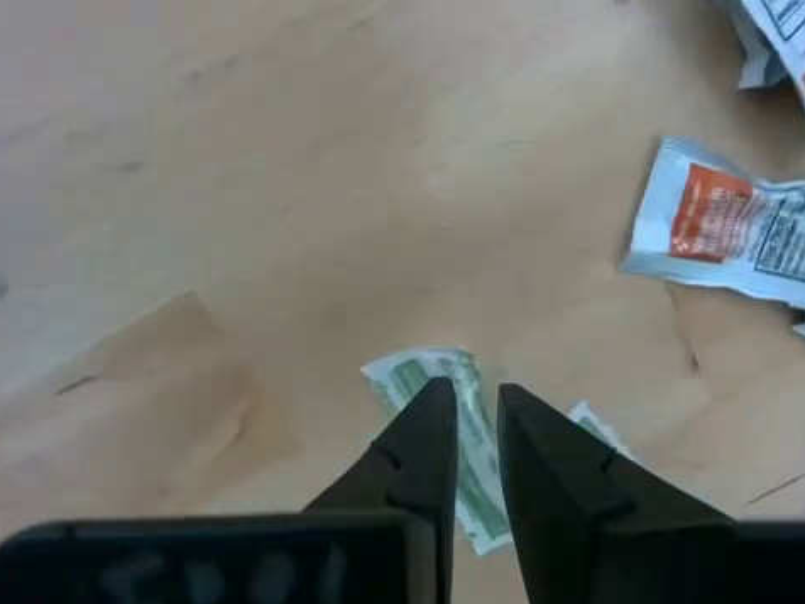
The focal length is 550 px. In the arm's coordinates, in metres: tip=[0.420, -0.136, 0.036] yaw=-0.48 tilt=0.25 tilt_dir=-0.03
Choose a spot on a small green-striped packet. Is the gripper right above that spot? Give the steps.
Small green-striped packet: pixel (399, 373)
Where the gripper would land: (455, 366)
Gap right in the image ≈ -0.013 m
Gap up in the image ≈ -0.001 m
Image right, in the arm's axes = (cos(yaw), sin(yaw)) = (cos(-0.48), sin(-0.48)) = (0.887, -0.462)
Image up, in the arm's axes = (-sin(yaw), cos(yaw)) = (0.462, 0.887)
Move = gap right × image right + gap up × image up = -0.013 × (0.887, -0.462) + (-0.001) × (0.462, 0.887) = (-0.012, 0.005) m
Goal = tip + move = (0.420, -0.136) + (-0.012, 0.005) = (0.408, -0.131) m
Length of the move = √((-0.012)² + 0.005²) = 0.013 m
Lined up (within 0.02 m)? 0.013 < 0.02, so yes
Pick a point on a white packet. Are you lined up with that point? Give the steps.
White packet: pixel (750, 236)
Where the gripper would land: (455, 366)
Gap right in the image ≈ 0.070 m
Gap up in the image ≈ 0.030 m
Image right, in the arm's axes = (cos(yaw), sin(yaw)) = (cos(-0.48), sin(-0.48)) = (0.887, -0.462)
Image up, in the arm's axes = (-sin(yaw), cos(yaw)) = (0.462, 0.887)
Move = gap right × image right + gap up × image up = 0.070 × (0.887, -0.462) + 0.030 × (0.462, 0.887) = (0.076, -0.006) m
Goal = tip + move = (0.420, -0.136) + (0.076, -0.006) = (0.496, -0.142) m
Length of the move = √(0.076² + (-0.006)²) = 0.076 m
Lined up (within 0.02 m)? 0.076 ≥ 0.02, so no
